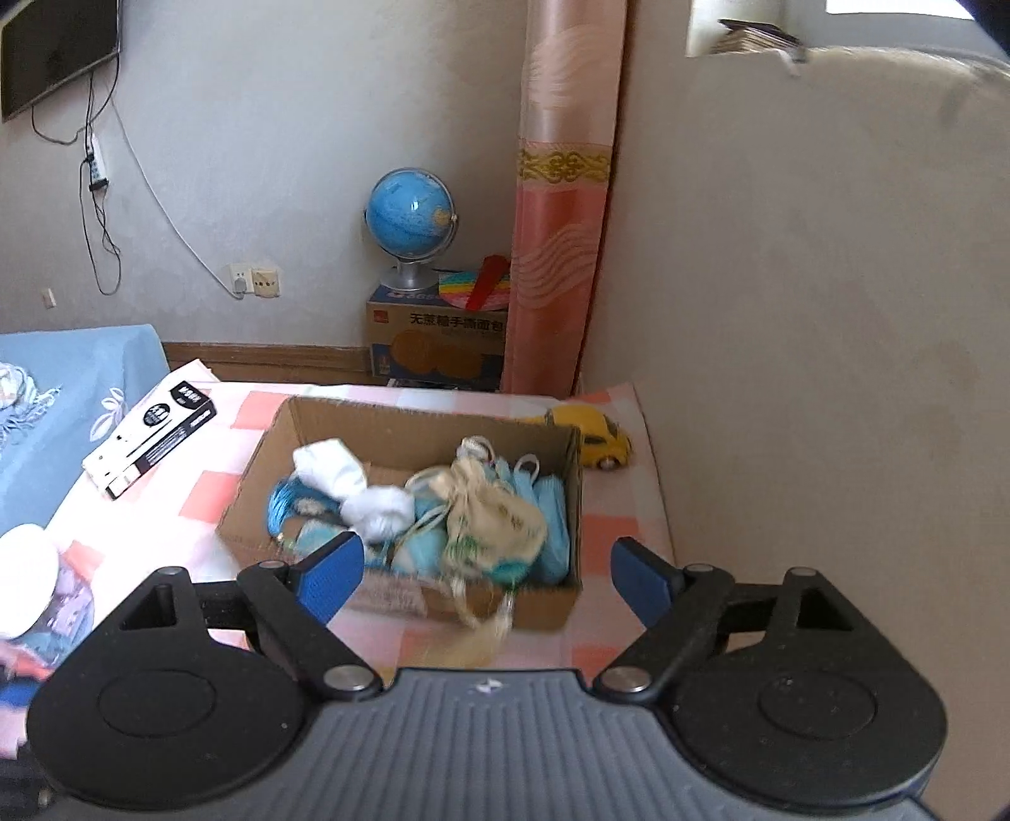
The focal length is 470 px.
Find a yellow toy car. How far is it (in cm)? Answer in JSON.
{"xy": [605, 443], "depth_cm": 39.5}
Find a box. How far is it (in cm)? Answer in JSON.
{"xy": [394, 443], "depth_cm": 36.4}
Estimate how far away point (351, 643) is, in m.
0.278
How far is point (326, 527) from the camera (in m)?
0.314
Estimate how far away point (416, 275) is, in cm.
107.1
